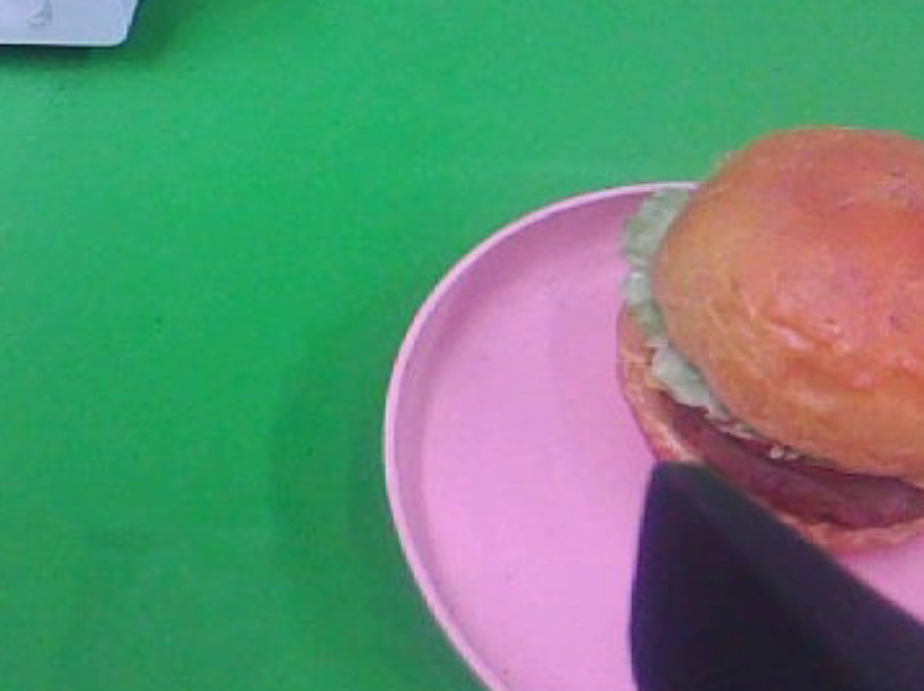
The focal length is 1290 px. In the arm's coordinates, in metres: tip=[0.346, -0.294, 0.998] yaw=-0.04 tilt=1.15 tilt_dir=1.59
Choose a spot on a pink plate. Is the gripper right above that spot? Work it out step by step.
Pink plate: at (518, 459)
Where the gripper would land: below the picture
Offset right in the picture: about 0.051 m
Offset up in the picture: about 0.164 m
Picture right, in the arm's axes = (cos(yaw), sin(yaw)) = (cos(-0.04), sin(-0.04)) = (0.999, -0.040)
Picture up, in the arm's axes = (-sin(yaw), cos(yaw)) = (0.040, 0.999)
Move = offset right * picture right + offset up * picture up = 0.051 * (0.999, -0.040) + 0.164 * (0.040, 0.999) = (0.058, 0.162) m
New position = tip + move = (0.346, -0.294) + (0.058, 0.162) = (0.404, -0.132) m
Length of the move = sqrt(0.058^2 + 0.162^2) = 0.172 m
Lined up (within 0.02 m)? 0.172 >= 0.02, so no
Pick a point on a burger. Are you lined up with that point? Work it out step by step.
Burger: at (847, 319)
Where the gripper would land: below the picture
Offset right in the picture: about 0.126 m
Offset up in the picture: about 0.144 m
Picture right, in the arm's axes = (cos(yaw), sin(yaw)) = (cos(-0.04), sin(-0.04)) = (0.999, -0.040)
Picture up, in the arm's axes = (-sin(yaw), cos(yaw)) = (0.040, 0.999)
Move = offset right * picture right + offset up * picture up = 0.126 * (0.999, -0.040) + 0.144 * (0.040, 0.999) = (0.132, 0.139) m
New position = tip + move = (0.346, -0.294) + (0.132, 0.139) = (0.478, -0.155) m
Length of the move = sqrt(0.132^2 + 0.139^2) = 0.192 m
Lined up (within 0.02 m)? 0.192 >= 0.02, so no
